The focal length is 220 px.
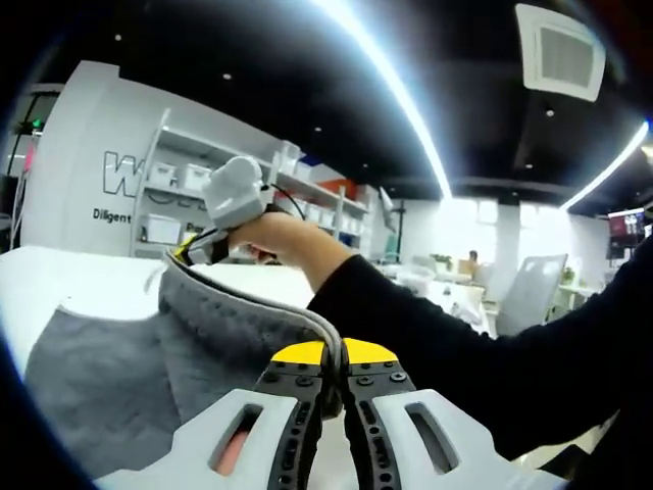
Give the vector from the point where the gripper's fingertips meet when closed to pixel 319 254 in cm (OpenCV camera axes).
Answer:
(-0.8, -4.0, 9.5)

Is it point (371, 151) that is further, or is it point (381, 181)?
point (381, 181)

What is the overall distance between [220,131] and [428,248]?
5.189m

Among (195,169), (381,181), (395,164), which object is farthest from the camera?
(381,181)

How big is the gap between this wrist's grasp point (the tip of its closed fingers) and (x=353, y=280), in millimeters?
79

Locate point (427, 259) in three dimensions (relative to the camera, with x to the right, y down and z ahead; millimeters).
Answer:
(1281, 206, 2681)

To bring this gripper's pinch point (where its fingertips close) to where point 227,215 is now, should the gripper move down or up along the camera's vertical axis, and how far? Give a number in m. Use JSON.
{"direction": "up", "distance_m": 0.082}

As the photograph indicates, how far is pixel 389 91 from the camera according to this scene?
208.1 centimetres

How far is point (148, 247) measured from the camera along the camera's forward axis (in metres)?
1.487

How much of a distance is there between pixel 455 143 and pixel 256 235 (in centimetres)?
386.0

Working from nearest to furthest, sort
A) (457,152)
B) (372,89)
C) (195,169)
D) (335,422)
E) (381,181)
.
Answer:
(335,422) < (195,169) < (372,89) < (457,152) < (381,181)

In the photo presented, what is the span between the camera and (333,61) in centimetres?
168.6

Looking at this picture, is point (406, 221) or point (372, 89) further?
point (406, 221)

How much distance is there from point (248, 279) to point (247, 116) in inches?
111.67

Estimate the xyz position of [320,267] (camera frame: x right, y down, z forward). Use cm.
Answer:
(-0.9, 2.3, 21.5)

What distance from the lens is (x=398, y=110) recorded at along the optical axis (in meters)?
2.434

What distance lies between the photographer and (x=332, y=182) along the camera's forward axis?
4591 millimetres

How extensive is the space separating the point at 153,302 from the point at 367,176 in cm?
496.6

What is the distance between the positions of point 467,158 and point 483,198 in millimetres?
1741

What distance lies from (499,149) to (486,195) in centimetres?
197.8

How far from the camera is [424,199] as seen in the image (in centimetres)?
541.5

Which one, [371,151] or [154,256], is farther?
[371,151]

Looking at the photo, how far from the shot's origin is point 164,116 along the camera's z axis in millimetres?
1315

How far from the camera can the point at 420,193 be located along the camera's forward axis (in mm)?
5221

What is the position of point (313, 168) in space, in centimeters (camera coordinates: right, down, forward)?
(-32.8, -149.2, 413.9)

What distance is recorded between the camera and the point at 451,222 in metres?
4.927

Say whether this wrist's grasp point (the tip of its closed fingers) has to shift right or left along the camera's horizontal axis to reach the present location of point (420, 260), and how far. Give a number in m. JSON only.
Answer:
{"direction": "right", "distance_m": 1.231}
